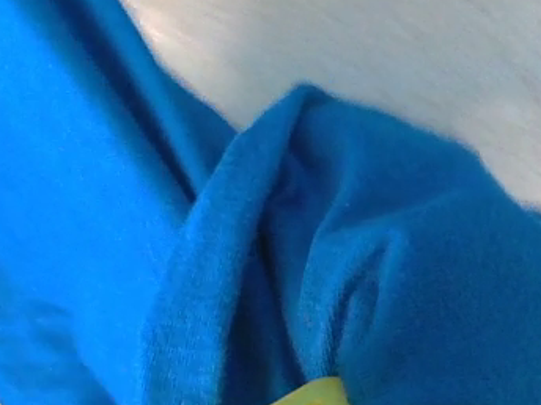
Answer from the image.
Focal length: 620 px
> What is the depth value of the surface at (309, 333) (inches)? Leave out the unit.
3.7
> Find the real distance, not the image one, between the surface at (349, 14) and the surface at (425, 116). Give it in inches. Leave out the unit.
4.8
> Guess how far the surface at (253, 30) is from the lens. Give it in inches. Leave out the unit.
21.6
